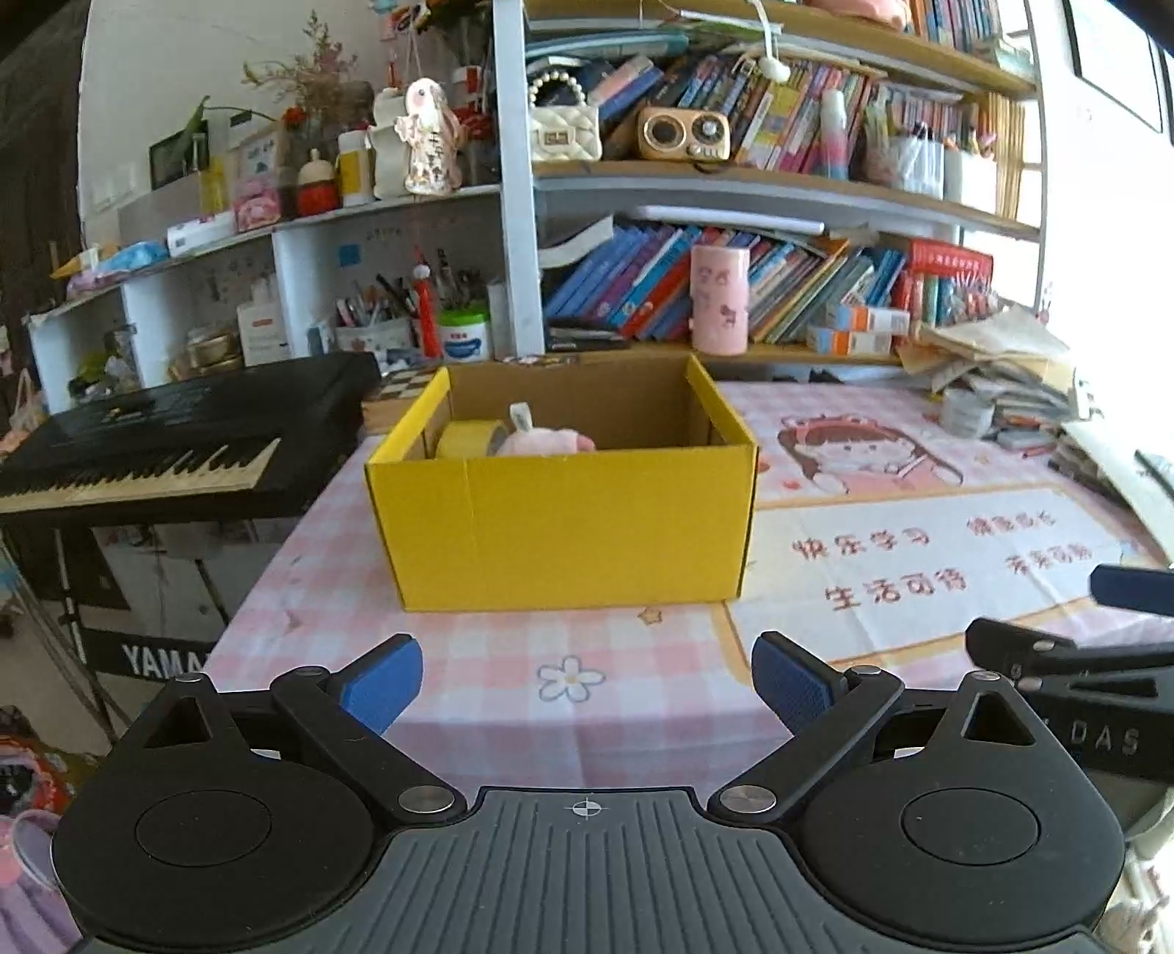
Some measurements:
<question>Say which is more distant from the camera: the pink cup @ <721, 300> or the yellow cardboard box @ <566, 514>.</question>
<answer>I'd go with the pink cup.</answer>
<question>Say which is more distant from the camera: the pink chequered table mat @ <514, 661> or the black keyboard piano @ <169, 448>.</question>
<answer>I'd go with the black keyboard piano.</answer>
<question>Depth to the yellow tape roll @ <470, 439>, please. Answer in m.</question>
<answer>Depth: 0.429 meters.</answer>
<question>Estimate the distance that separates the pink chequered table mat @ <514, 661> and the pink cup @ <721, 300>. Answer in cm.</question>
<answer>Best guess: 60.6 centimeters.</answer>
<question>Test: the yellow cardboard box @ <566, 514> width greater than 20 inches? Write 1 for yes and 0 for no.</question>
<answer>0</answer>
